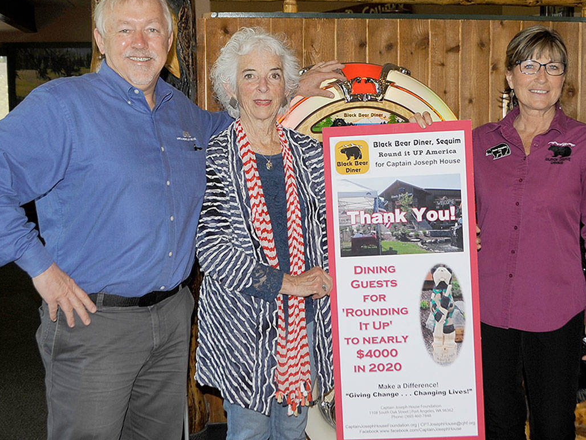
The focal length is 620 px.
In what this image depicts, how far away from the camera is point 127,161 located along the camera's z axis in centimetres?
154

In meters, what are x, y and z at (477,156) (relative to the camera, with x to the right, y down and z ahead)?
(0.54, -0.19, 1.80)

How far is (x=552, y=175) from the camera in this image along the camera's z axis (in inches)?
65.8

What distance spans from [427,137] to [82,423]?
116 centimetres

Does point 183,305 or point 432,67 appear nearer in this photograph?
point 183,305

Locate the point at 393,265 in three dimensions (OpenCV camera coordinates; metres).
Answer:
(0.28, 0.13, 1.74)

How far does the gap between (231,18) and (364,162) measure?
3.70ft

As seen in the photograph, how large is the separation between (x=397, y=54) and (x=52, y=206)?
1647mm

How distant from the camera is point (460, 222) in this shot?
1.71m

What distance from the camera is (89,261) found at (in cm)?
154

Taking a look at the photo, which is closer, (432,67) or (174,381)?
(174,381)

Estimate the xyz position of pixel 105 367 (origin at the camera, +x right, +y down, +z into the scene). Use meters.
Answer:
(-0.46, 0.36, 1.54)

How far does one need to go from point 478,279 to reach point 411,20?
4.39ft

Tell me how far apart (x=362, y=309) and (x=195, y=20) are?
4.63 ft

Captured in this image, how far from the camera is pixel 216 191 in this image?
1.65 metres

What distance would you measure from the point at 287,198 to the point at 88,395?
0.70 metres

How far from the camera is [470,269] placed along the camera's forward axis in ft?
5.60

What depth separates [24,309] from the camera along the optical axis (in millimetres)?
5548

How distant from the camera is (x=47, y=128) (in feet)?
4.82

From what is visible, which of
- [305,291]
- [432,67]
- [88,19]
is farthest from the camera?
[88,19]

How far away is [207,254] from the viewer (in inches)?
64.2

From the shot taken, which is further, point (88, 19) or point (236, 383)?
point (88, 19)

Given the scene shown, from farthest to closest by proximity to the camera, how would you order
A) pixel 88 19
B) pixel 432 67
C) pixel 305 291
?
pixel 88 19
pixel 432 67
pixel 305 291
